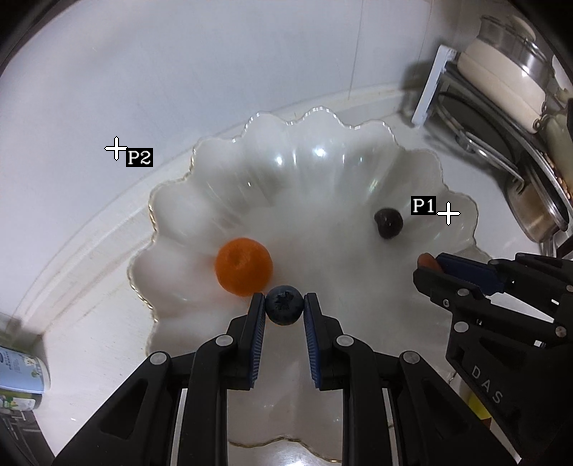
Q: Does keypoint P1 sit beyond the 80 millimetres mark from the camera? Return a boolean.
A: true
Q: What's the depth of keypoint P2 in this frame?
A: 132 millimetres
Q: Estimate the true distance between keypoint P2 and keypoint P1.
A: 302 millimetres
